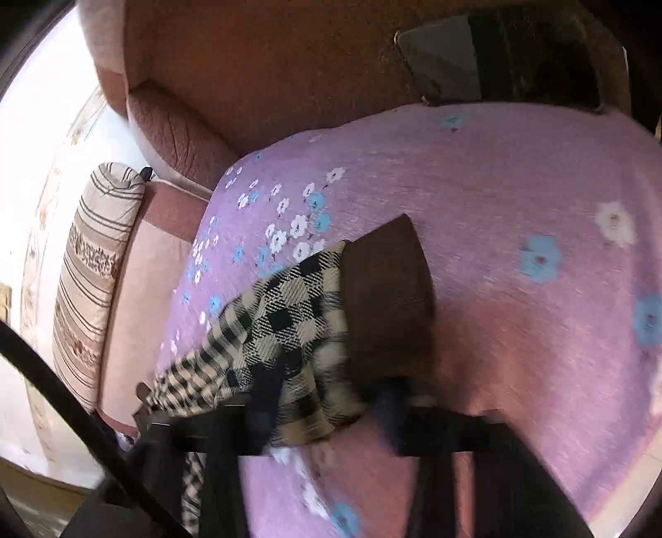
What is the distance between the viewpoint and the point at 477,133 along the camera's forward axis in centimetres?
11.3

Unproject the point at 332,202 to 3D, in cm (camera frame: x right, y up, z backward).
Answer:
(0.4, 6.3, -18.9)

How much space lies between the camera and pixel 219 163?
1.843 feet

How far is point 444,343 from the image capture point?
100 millimetres

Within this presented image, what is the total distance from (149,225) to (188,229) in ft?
0.354

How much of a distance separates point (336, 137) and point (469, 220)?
17.1 centimetres

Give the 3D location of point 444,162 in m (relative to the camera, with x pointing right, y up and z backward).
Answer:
(0.069, 0.071, -0.126)

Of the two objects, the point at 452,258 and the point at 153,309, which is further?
the point at 153,309

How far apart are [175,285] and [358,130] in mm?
576

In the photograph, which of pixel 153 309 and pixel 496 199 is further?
pixel 153 309

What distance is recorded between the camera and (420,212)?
129mm

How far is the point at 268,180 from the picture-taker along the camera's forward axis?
0.995ft

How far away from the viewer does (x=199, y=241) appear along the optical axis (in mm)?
491

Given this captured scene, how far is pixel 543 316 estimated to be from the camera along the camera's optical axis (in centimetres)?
7.2

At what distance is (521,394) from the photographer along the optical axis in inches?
2.72

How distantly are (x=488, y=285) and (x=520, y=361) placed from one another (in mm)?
35

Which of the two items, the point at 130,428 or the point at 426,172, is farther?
the point at 130,428

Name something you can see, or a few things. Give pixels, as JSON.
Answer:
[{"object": "jacket sleeve", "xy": [281, 331]}]
